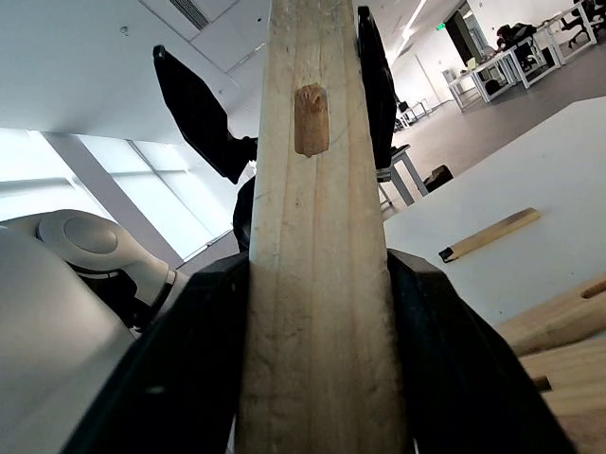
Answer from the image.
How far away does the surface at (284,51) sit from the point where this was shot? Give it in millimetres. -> 120 millimeters
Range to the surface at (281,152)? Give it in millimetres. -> 100 millimeters
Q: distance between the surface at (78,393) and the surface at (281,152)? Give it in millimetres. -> 230 millimeters
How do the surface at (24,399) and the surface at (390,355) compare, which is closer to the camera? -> the surface at (390,355)
